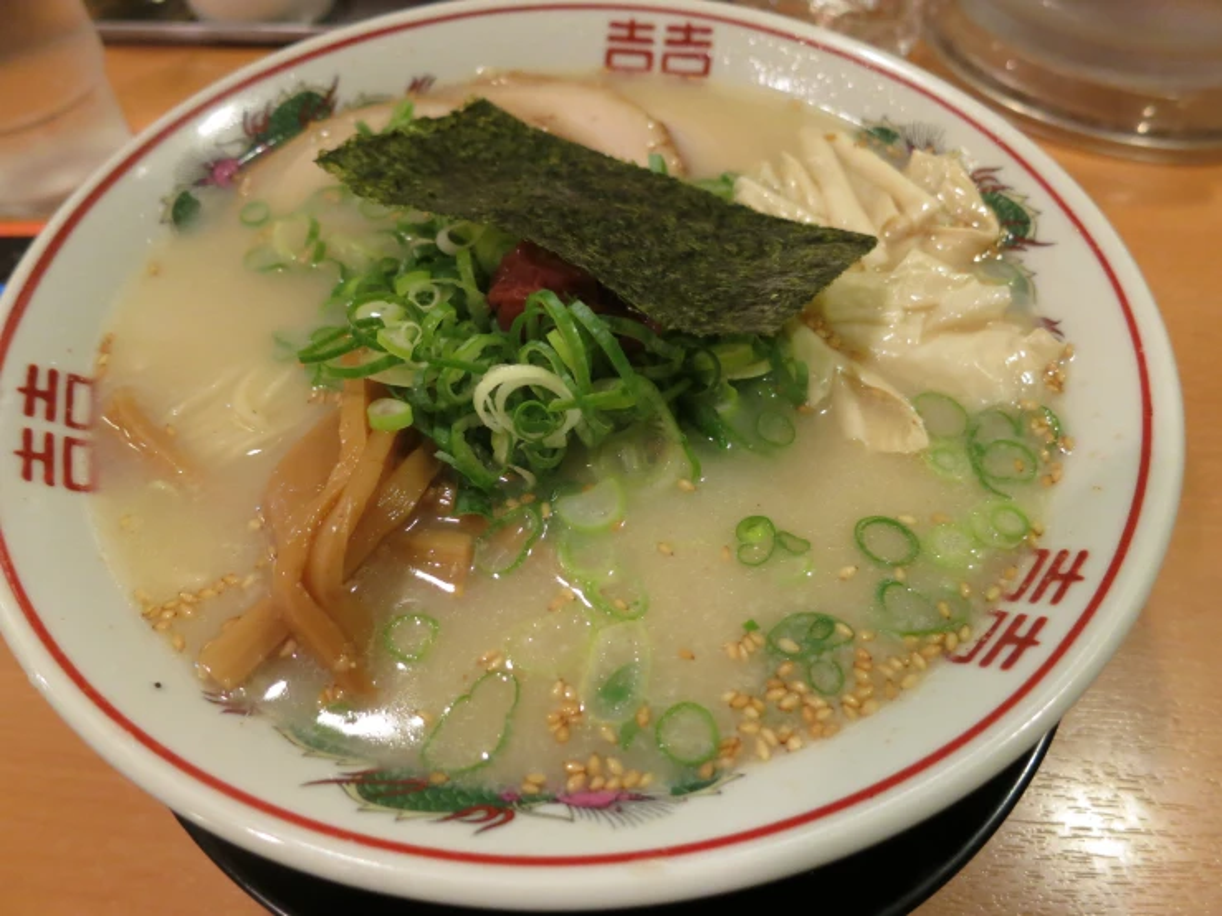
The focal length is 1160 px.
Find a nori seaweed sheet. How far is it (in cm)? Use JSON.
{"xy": [606, 219], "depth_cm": 20.4}
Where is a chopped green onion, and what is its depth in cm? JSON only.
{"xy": [473, 726], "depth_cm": 18.3}
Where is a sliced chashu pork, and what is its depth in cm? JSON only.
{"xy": [508, 93], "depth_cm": 27.0}
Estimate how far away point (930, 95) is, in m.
0.256
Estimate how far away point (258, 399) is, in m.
0.224
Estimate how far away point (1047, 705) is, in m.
0.162
